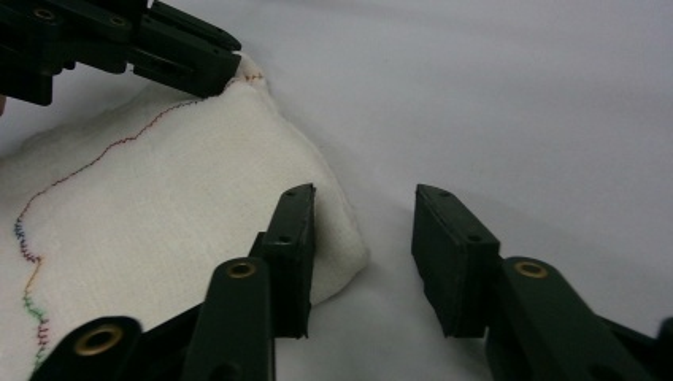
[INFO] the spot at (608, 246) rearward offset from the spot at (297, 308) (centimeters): 3
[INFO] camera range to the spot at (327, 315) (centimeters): 11
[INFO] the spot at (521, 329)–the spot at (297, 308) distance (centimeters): 4
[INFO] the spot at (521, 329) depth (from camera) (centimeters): 6
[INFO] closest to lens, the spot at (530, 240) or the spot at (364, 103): spot at (530, 240)
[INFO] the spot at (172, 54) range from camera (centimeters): 14
